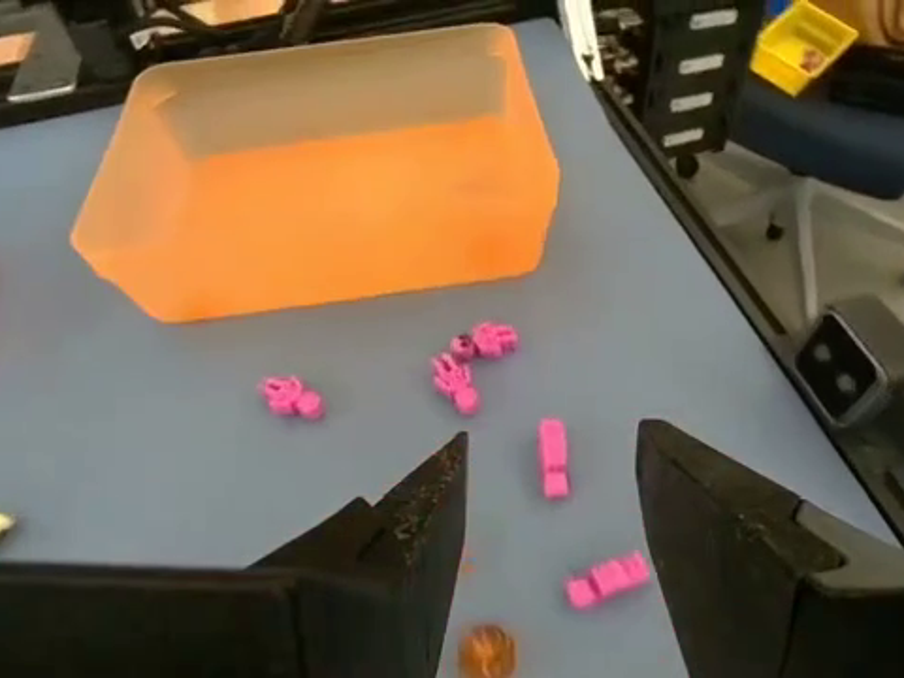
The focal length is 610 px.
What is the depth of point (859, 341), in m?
0.26
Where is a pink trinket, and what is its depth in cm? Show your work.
Location: (554, 458)
Edge pixels: (552, 418), (555, 499)
Size in the image = √((555 − 552)² + (499 − 418)²) = 81 px
True size ≈ 3.7 cm
Distance = focal length × true size / size in the image = 610 × 3.7 / 81 = 27.9 cm
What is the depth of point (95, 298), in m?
0.37
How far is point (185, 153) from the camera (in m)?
0.43
